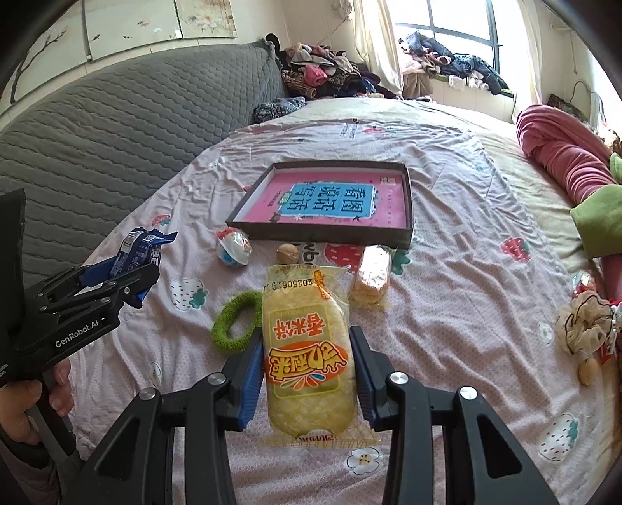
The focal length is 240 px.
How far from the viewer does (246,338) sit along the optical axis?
9.25 inches

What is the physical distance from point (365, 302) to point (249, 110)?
4.285ft

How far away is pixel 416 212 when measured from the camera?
1.241 feet

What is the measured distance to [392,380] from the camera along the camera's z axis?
0.072 metres

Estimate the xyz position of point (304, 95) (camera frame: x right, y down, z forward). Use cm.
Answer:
(-2.9, -130.1, 141.5)

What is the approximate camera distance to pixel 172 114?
674mm

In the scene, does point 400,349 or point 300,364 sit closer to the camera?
point 300,364

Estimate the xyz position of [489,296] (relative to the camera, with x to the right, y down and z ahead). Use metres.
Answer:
(0.229, 0.031, 0.238)

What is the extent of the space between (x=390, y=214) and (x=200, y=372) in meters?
0.363

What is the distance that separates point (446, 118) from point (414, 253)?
1030 mm

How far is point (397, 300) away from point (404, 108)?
124.9cm

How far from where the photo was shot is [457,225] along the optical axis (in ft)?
1.086

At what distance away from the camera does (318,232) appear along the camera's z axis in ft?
1.156

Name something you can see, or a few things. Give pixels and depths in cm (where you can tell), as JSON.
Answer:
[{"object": "yellow rice-cake packet", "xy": [307, 350], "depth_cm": 9.6}, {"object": "cream scrunchie", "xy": [583, 326]}, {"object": "green fuzzy ring", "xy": [233, 323]}, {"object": "walnut", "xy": [288, 253], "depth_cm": 32.7}, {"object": "dark shallow tray", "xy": [408, 202]}, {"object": "small round packet", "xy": [233, 249], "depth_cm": 32.7}]

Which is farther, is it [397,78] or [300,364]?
[397,78]

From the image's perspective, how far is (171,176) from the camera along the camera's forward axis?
741 mm

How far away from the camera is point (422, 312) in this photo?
9.52 inches

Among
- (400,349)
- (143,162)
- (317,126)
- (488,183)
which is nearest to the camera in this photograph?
(400,349)
